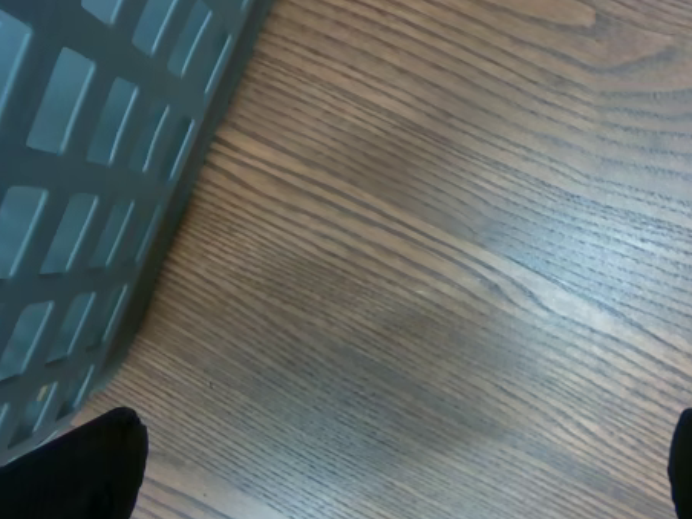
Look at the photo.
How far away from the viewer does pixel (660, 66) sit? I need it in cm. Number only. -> 21.5
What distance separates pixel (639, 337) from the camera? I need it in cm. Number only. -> 21.7
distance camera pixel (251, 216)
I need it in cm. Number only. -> 25.3
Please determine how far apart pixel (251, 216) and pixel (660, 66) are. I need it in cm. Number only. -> 20.7
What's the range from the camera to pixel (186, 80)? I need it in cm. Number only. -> 18.6
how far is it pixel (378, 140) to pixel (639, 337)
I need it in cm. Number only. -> 15.4
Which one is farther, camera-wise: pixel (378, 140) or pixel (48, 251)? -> pixel (378, 140)
